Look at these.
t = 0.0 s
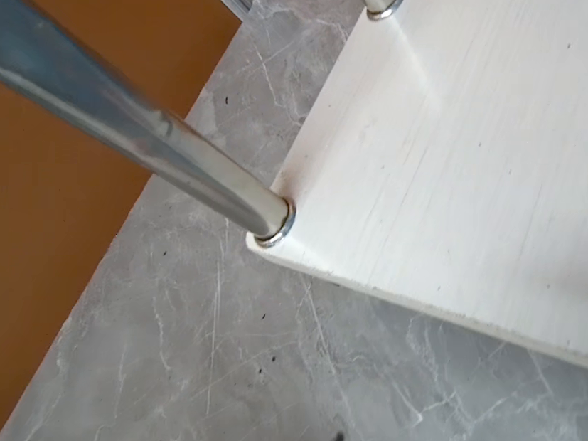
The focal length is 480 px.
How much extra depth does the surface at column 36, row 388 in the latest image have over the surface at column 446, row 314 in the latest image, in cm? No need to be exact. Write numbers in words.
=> thirty-six centimetres
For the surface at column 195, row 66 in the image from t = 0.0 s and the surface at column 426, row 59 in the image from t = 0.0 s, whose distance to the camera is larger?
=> the surface at column 195, row 66 in the image from t = 0.0 s
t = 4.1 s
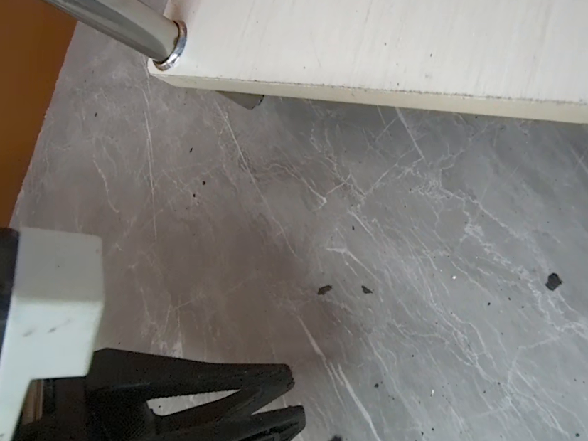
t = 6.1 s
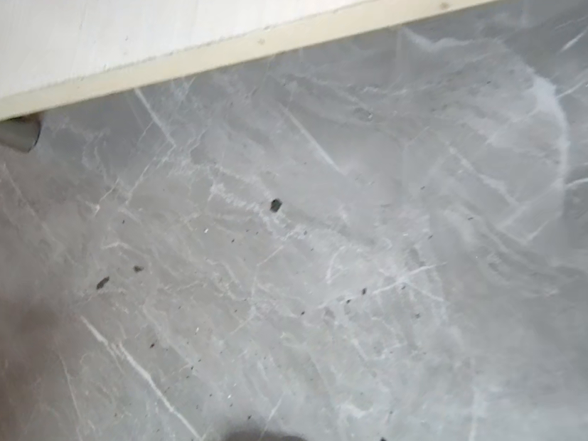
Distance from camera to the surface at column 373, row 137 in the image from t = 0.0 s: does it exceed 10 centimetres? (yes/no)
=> yes
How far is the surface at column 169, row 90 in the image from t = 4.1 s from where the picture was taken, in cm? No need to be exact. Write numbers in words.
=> forty-five centimetres
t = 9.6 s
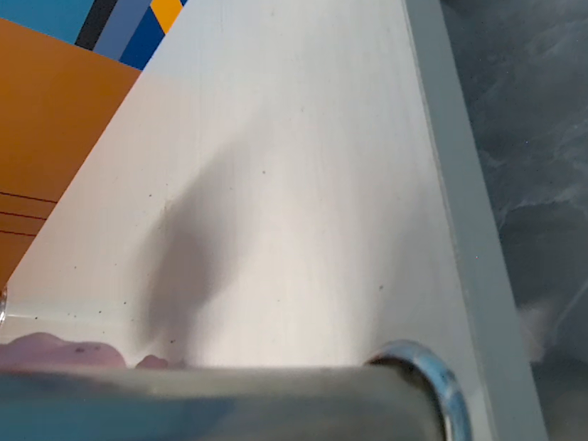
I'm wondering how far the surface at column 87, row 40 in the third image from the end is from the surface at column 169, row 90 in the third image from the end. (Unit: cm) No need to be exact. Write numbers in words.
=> nineteen centimetres
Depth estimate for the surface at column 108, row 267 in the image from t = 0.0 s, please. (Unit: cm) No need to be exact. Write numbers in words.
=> fifty-seven centimetres
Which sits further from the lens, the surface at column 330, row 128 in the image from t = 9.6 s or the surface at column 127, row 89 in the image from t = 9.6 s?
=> the surface at column 127, row 89 in the image from t = 9.6 s
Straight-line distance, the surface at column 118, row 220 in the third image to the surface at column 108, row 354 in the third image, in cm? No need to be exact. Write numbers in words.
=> eight centimetres
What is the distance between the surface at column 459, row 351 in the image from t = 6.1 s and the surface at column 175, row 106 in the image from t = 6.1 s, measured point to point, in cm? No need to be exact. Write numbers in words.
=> twenty-four centimetres
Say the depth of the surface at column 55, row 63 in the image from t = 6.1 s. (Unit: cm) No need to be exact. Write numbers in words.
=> thirty centimetres
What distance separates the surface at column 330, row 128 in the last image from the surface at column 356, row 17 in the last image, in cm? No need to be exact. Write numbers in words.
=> three centimetres
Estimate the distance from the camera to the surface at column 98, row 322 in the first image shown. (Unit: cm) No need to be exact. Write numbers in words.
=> fifty-three centimetres
